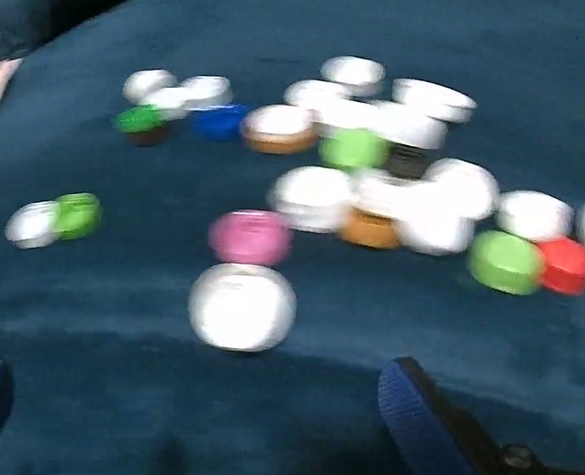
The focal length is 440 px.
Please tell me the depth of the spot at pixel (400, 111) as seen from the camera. 226 mm.
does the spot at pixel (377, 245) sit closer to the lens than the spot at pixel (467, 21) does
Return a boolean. true
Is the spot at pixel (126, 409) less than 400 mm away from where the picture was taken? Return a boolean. true
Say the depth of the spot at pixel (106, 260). 222 mm, roughly.
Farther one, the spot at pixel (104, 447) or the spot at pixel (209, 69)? It's the spot at pixel (209, 69).
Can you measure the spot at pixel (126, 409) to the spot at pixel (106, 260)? My estimate is 85 mm.
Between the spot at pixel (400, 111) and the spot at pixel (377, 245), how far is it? It's about 81 mm.
